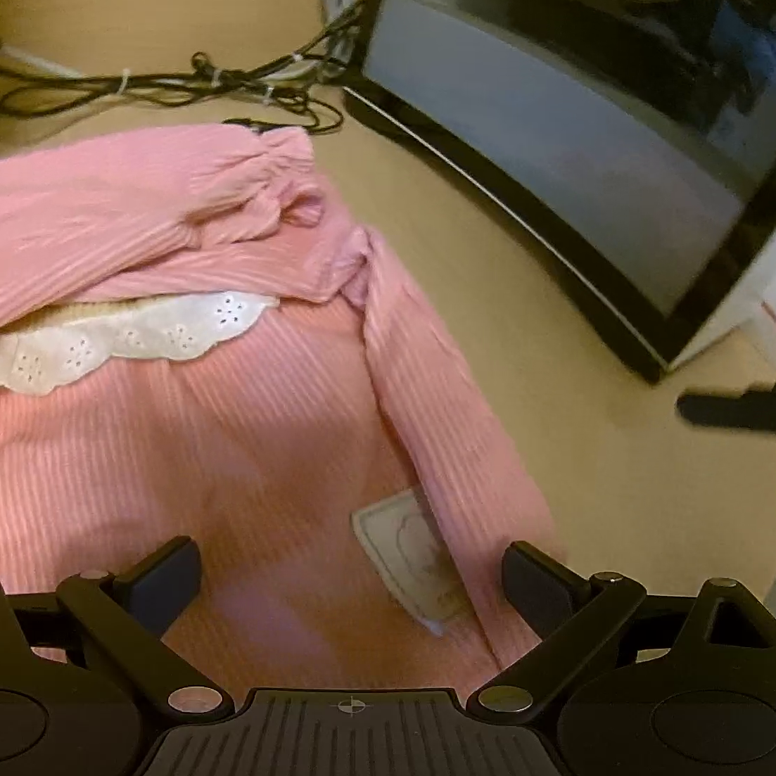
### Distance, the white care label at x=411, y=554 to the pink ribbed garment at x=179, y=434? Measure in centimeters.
Somewhere around 8.6 centimeters.

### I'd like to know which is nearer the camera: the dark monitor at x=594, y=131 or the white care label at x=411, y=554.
The white care label, by the look of it.

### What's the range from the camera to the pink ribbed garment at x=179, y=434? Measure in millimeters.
Roughly 166 millimeters from the viewpoint.

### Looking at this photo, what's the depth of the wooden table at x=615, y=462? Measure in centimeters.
I'd estimate 24.1 centimeters.

